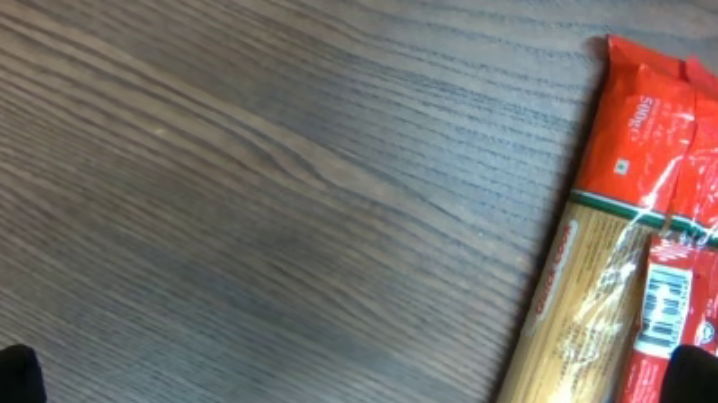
In image terms, is the pasta packet at <690, 164> left of the end effector? Return a boolean.

False

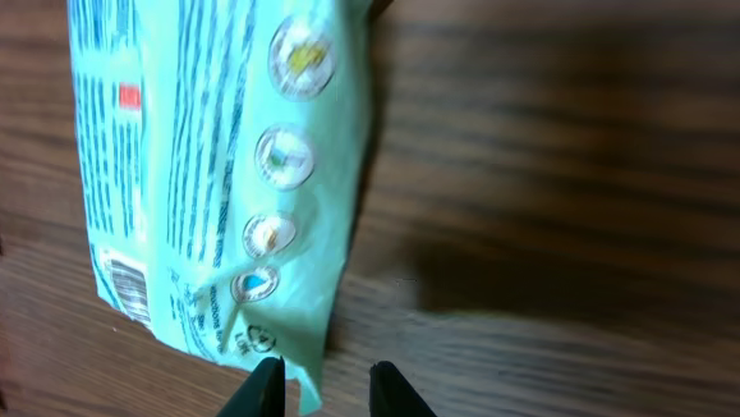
In image terms, is the green packet at <223, 83> left of the end effector? Return a boolean.

True

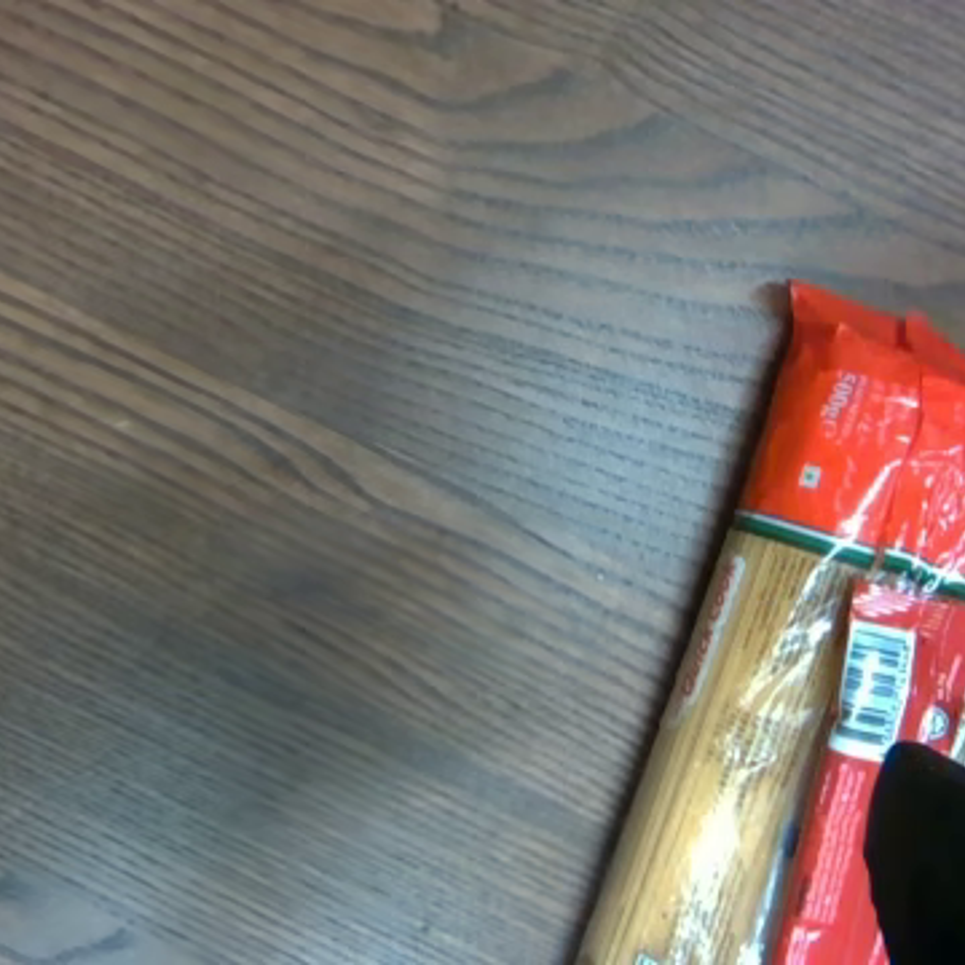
In image terms, is the pasta packet at <912, 486> left of the end effector? Return a boolean.

False

